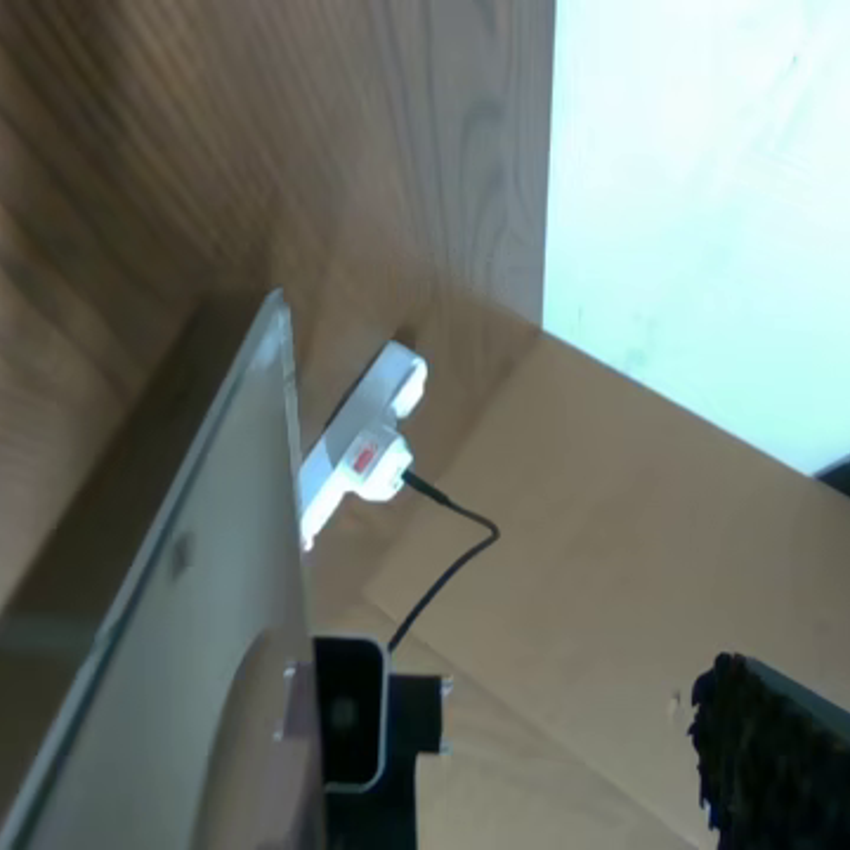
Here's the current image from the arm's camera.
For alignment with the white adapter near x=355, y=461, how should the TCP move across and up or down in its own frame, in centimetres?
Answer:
The gripper should go 0.7 centimetres left and 18.0 centimetres down.
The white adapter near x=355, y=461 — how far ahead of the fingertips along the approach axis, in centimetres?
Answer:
Still 38.9 centimetres.
